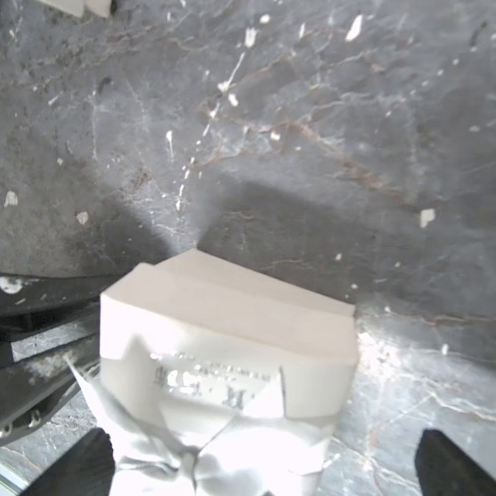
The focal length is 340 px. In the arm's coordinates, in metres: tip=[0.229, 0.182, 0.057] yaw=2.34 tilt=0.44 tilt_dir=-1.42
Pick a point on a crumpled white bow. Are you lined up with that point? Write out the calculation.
Crumpled white bow: at (217, 461)
Where the gripper would land: (291, 439)
Error right in the image ≈ -0.021 m
Error up in the image ≈ -0.009 m
Image right, in the arm's axes = (cos(yaw), sin(yaw)) = (cos(2.34), sin(2.34)) = (-0.696, 0.718)
Image up, in the arm's axes = (-sin(yaw), cos(yaw)) = (-0.718, -0.696)
Move = error right · image right + error up · image up = -0.021 · (-0.696, 0.718) + (-0.009) · (-0.718, -0.696) = (0.021, -0.009) m
New position = tip + move = (0.229, 0.182) + (0.021, -0.009) = (0.250, 0.173) m
Length of the move = √(0.021² + (-0.009)²) = 0.023 m
Lined up (within 0.02 m)? 0.023 ≥ 0.02, so no
